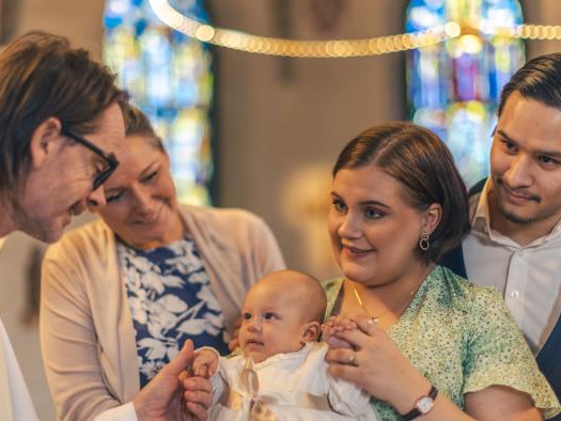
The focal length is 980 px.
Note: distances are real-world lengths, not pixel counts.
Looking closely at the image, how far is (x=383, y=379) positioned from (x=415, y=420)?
0.40ft

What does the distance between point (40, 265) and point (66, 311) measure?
3.38 metres

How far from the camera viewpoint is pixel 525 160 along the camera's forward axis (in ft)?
8.63

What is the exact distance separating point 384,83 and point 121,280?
6758 mm

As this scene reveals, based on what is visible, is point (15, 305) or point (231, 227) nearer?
point (231, 227)

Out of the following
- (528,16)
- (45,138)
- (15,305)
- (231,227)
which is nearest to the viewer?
(45,138)

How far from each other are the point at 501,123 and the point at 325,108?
703 centimetres

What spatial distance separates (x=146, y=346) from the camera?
3025mm

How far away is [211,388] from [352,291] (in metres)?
0.52

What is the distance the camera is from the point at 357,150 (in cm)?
261

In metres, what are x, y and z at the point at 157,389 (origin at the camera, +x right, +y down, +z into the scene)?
(-0.32, 0.47, 2.58)

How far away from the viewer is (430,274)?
2.66 meters

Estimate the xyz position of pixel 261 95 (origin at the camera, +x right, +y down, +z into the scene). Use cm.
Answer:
(-19, -115, 987)

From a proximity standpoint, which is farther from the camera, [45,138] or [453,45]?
[453,45]

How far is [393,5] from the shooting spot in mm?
9637

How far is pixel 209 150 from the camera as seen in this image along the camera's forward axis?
9804mm

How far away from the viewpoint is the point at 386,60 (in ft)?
31.4

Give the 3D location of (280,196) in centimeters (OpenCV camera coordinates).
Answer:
(0, -14, 967)

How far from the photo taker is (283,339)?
2574mm

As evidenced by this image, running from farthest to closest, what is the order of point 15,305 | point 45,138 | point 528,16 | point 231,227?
point 528,16
point 15,305
point 231,227
point 45,138

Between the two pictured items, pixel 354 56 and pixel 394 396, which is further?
pixel 354 56

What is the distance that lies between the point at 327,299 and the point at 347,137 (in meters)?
6.81

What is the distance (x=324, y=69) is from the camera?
32.0 ft
